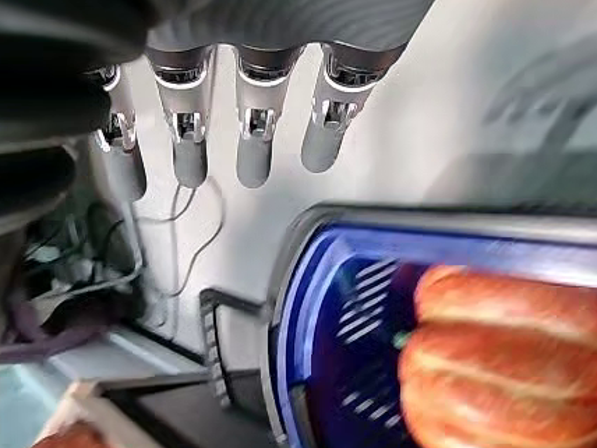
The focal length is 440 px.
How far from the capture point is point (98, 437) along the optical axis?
1.552 ft

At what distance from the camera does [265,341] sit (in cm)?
37.8

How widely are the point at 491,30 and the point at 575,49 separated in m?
0.091

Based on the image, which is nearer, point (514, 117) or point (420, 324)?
point (420, 324)

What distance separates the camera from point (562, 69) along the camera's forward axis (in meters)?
0.567

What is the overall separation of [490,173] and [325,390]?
1.207 feet

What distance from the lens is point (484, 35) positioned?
60.6 centimetres

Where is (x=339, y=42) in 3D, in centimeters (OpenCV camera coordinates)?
(0.8, -3.9, 10.5)

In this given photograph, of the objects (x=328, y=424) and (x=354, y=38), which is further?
(x=328, y=424)

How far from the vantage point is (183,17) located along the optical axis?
0.080 metres

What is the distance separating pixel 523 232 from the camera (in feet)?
0.854

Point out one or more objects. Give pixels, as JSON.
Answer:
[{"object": "basket", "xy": [314, 335]}]

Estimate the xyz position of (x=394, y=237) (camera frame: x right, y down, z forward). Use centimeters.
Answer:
(6.0, 1.0, 30.0)

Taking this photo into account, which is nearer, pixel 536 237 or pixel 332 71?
pixel 332 71

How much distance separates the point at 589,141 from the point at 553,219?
36.1cm

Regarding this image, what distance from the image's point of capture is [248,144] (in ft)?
0.627

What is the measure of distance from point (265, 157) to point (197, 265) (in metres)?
0.899

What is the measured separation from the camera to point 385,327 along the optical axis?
44.8cm
